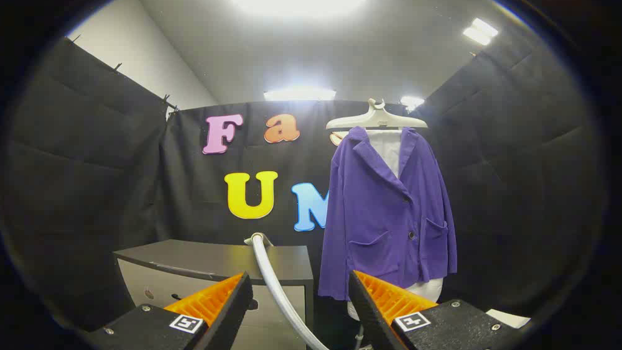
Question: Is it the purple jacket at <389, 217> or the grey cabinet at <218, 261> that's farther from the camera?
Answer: the purple jacket

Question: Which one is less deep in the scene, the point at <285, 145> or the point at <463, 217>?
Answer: the point at <463, 217>

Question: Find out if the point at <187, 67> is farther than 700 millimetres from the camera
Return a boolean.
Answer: true

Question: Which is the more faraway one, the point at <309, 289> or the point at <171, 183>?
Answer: the point at <171, 183>

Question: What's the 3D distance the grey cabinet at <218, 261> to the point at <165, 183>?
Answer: about 862 millimetres

